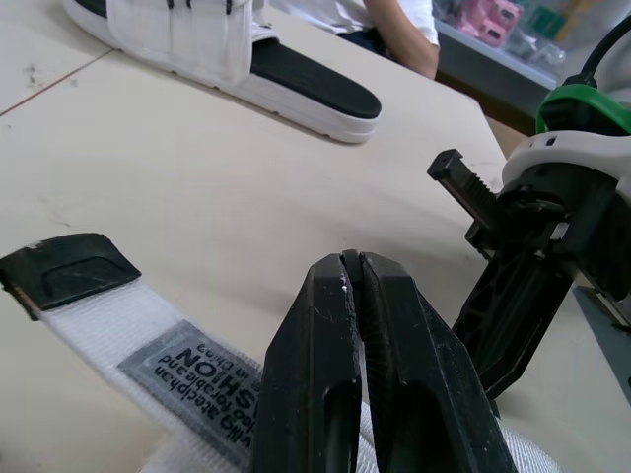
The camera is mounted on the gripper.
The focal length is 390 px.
- I need to know: is the point at (445,170) nearer the camera than the white strap at (100,319) is? (Y/N)
Don't guess: give "None" if it isn't shown.
- N
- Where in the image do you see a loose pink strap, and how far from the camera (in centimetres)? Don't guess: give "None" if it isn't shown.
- None
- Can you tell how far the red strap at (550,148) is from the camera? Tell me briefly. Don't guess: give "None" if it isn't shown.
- None
- Could you estimate how far the point at (573,77) is from the camera? Tell me briefly.
- About 17.3 cm from the camera.
